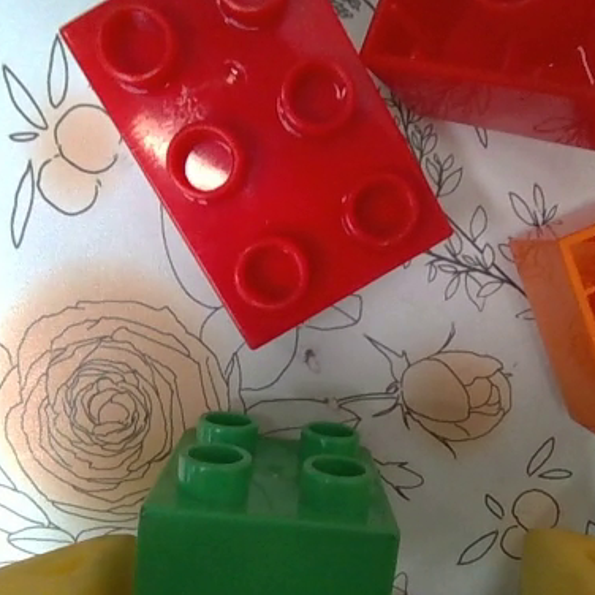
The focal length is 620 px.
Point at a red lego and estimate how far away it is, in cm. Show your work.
Location: (228, 73)
Edges: (155, 189), (363, 68)
Size in the image = sqrt((363 - 155)^2 + (189 - 68)^2) = 241 px
Physical size: about 3.0 cm
Depth = focal length * physical size / size in the image = 620 * 3.0 / 241 = 7.7 cm
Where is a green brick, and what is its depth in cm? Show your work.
Location: (269, 535)
Edges: (138, 555), (393, 577)
Size in the image = sqrt((393 - 138)^2 + (577 - 555)^2) = 256 px
Physical size: about 3.1 cm
Depth = focal length * physical size / size in the image = 620 * 3.1 / 256 = 7.5 cm
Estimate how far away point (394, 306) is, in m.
0.103
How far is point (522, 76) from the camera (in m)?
0.070
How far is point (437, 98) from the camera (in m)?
0.085
